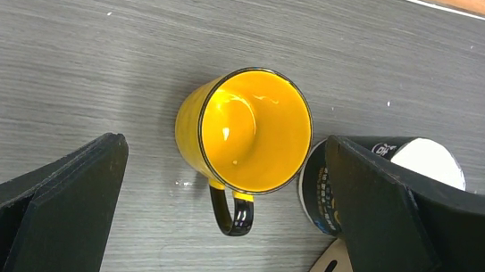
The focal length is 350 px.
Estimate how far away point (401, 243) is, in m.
0.088
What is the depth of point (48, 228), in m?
0.083
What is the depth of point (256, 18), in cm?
34.3
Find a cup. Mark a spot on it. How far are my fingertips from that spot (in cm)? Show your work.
Where the fingertips would meet: at (225, 145), depth ≈ 14.9 cm
Cup: at (243, 127), depth ≈ 32.2 cm
Ahead = object depth - fingertip depth = 32.2 - 14.9 = 17.3 cm
Right of the fingertips ≈ 1.3 cm
Down from the fingertips ≈ 0.4 cm
Distance = √(ahead² + right² + down²) = √(17.3² + 1.3² + 0.4²) = 17.4 cm
